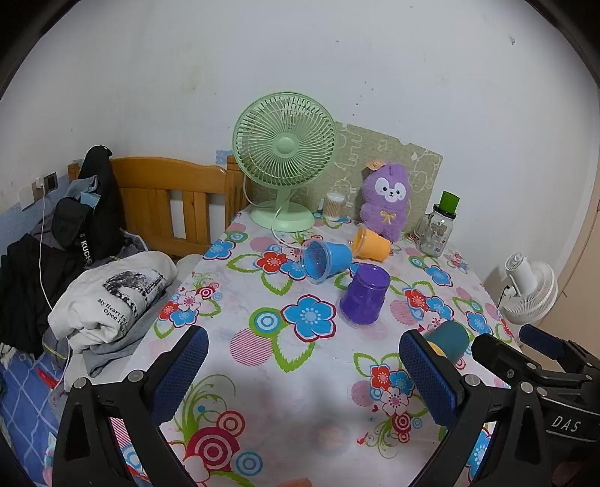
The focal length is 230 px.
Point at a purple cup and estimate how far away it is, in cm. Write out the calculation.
Pixel: (361, 303)
Opposite edges: (354, 324), (374, 265)
Span in pixels = √((374 − 354)² + (324 − 265)²) = 62 px
Actual span ≈ 9.6 cm
Depth = focal length × actual span / span in pixels = 230 × 9.6 / 62 = 35.6 cm
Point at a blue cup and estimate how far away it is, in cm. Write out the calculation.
Pixel: (321, 259)
Opposite edges: (302, 267), (345, 244)
Span in pixels = √((345 − 302)² + (267 − 244)²) = 49 px
Actual span ≈ 9.3 cm
Depth = focal length × actual span / span in pixels = 230 × 9.3 / 49 = 43.7 cm
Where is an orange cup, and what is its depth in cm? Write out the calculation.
Pixel: (367, 244)
Opposite edges: (363, 258), (377, 234)
Span in pixels = √((377 − 363)² + (258 − 234)²) = 28 px
Actual span ≈ 6.2 cm
Depth = focal length × actual span / span in pixels = 230 × 6.2 / 28 = 50.9 cm
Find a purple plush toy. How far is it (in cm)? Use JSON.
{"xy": [386, 190], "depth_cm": 57.7}
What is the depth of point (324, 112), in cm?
39.5
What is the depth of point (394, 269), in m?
0.50
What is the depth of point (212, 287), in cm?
36.2
